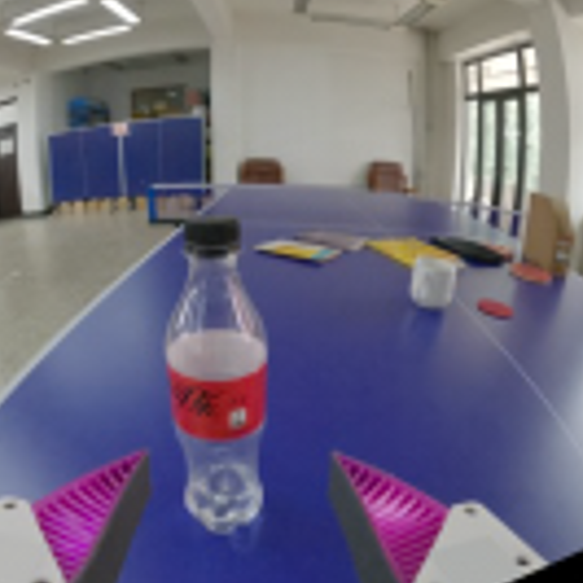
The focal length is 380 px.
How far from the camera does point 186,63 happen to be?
754.3cm

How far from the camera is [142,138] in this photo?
595.5cm

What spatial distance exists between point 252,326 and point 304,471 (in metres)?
0.201

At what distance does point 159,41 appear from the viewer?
17.843 ft

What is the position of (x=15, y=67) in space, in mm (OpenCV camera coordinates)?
(-4804, -4269, 4658)

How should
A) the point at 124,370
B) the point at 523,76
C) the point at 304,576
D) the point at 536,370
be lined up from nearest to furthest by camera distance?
the point at 304,576, the point at 124,370, the point at 536,370, the point at 523,76

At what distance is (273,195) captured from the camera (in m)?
2.253

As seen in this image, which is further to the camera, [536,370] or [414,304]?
[414,304]

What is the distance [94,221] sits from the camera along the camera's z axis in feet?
18.844

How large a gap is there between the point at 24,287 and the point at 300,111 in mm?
5200

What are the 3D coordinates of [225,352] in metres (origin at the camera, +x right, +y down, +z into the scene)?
(-0.036, 0.034, 0.209)

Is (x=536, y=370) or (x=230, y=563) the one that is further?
(x=536, y=370)

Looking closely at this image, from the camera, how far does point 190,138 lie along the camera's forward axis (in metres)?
5.978

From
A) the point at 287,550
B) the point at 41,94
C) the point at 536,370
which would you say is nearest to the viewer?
the point at 287,550

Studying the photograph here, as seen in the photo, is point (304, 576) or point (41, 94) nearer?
point (304, 576)

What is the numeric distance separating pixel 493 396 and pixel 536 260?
989 millimetres

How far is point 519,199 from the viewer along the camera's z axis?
4331 mm

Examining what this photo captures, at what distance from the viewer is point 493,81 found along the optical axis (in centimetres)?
458.6

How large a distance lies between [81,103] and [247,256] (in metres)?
8.483

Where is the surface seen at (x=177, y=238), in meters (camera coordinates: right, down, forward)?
(-0.377, -0.180, 1.238)

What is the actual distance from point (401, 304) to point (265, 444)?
1.593ft

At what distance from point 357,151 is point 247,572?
6.910 metres

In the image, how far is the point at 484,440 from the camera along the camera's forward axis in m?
0.384
